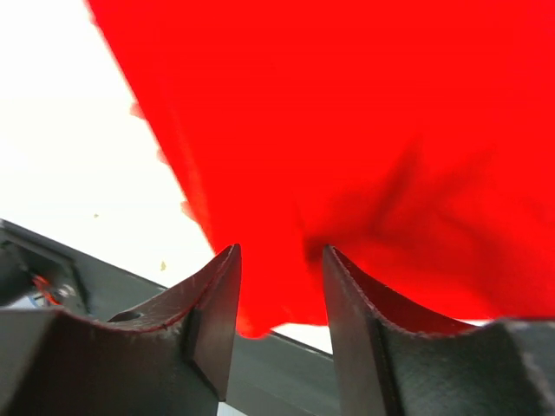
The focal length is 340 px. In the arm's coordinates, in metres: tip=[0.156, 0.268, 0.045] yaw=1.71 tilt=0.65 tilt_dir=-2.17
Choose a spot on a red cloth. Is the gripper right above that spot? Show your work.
Red cloth: at (382, 130)
Where the gripper would land: (308, 228)
Offset right in the image ~ 0.032 m
Offset up in the image ~ 0.052 m
Image right, in the arm's axes = (cos(yaw), sin(yaw)) = (cos(1.71), sin(1.71)) = (-0.139, 0.990)
Image up, in the arm's axes = (-sin(yaw), cos(yaw)) = (-0.990, -0.139)
Move = offset right * image right + offset up * image up = 0.032 * (-0.139, 0.990) + 0.052 * (-0.990, -0.139) = (-0.056, 0.024) m
Goal = tip + move = (0.156, 0.268) + (-0.056, 0.024) = (0.100, 0.292) m
Distance to move = sqrt((-0.056)**2 + 0.024**2) = 0.061 m
Lined up (within 0.02 m)? 0.061 >= 0.02, so no
